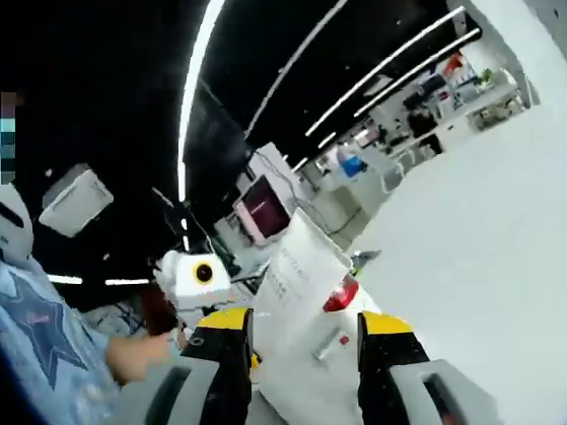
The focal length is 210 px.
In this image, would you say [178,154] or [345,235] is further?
[345,235]

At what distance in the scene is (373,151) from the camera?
2338 millimetres

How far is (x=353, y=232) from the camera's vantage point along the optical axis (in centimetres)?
306.5

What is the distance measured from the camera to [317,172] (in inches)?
188.68

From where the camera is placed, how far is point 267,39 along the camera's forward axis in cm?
209.5

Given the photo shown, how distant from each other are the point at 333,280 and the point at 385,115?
5.02 m

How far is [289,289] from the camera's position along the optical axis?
0.425 ft

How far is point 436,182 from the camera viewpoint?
1.928ft

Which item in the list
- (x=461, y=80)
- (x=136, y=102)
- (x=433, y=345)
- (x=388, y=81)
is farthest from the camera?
(x=388, y=81)

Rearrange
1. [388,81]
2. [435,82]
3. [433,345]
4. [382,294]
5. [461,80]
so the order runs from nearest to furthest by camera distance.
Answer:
[433,345], [382,294], [461,80], [435,82], [388,81]

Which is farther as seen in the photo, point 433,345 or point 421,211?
point 421,211

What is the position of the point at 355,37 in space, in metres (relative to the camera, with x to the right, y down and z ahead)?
(1.148, -3.076, 2.645)

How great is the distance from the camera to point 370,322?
0.273 ft

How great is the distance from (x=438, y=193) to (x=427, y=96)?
435.8 centimetres

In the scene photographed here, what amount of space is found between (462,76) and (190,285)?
16.519 ft

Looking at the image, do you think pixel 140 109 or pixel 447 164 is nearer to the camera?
pixel 447 164

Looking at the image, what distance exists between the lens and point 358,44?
2.84 meters

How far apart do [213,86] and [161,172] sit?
144.6 cm

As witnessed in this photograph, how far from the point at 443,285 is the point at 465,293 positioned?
4.6cm

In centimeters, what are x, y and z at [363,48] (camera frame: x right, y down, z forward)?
(141.2, -313.0, 296.2)

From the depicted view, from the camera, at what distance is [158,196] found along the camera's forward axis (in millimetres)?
1283

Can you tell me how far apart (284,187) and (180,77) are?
80.70 inches

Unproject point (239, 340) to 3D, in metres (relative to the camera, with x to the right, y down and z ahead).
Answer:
(-0.019, 0.052, 0.076)
